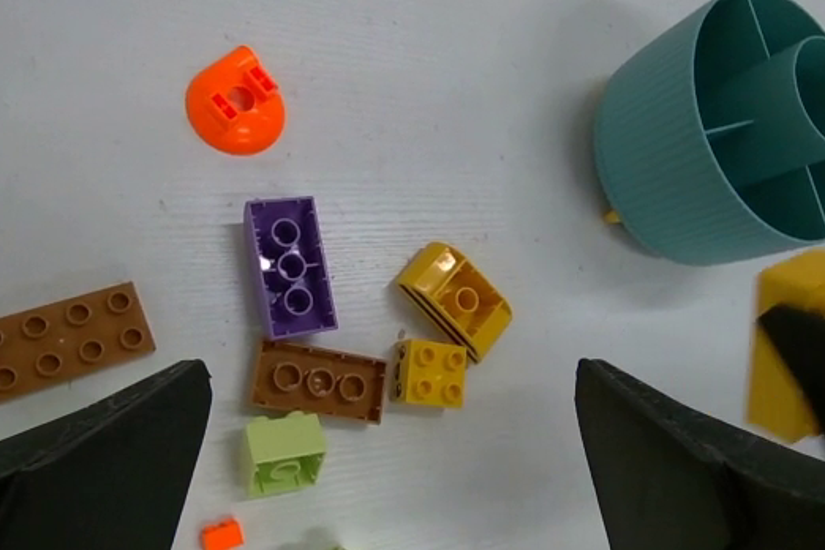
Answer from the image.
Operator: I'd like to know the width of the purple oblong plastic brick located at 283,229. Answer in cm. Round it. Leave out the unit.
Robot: 3
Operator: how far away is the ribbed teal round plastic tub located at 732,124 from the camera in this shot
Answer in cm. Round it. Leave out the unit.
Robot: 34
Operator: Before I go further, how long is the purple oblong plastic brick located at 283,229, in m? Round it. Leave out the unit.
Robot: 0.06
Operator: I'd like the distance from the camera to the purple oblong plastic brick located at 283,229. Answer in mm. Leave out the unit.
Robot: 290
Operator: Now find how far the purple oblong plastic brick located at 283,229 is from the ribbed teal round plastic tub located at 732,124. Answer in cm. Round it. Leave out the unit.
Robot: 25
